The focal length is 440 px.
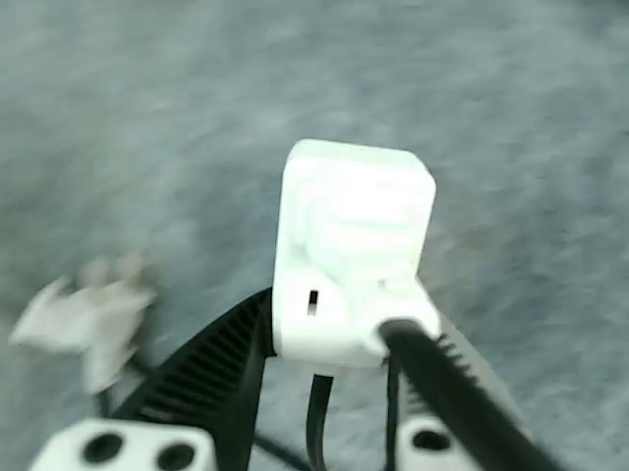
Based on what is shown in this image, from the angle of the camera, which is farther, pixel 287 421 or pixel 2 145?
pixel 287 421

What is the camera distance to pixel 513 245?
146 mm

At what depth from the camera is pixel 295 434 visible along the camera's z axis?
180mm

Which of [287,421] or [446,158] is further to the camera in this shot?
[287,421]

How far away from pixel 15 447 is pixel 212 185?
0.520ft

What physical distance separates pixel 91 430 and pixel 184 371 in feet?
0.07

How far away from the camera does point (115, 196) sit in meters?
0.15

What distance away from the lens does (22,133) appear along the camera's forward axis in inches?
5.81

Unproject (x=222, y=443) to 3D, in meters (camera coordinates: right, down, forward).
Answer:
(-0.016, 0.037, 0.079)

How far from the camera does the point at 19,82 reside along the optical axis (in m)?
0.14

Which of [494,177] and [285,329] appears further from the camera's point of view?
[494,177]

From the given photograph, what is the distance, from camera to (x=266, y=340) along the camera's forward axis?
117 mm

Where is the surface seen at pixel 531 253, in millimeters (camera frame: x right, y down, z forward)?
(71, 6, 146)

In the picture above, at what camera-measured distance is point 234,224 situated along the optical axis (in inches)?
5.99

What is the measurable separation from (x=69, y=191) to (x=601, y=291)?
184 mm

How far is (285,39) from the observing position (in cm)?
13.0

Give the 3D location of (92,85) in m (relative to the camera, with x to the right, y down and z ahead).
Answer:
(-0.069, -0.047, 0.140)

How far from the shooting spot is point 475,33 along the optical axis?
0.12 m

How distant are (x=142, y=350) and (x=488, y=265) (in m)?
0.13

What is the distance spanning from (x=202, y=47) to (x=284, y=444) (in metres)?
0.15

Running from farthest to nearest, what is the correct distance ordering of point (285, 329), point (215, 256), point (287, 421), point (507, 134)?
point (287, 421)
point (215, 256)
point (507, 134)
point (285, 329)

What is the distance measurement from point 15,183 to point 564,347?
0.20m

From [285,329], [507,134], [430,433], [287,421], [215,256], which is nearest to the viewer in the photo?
[430,433]
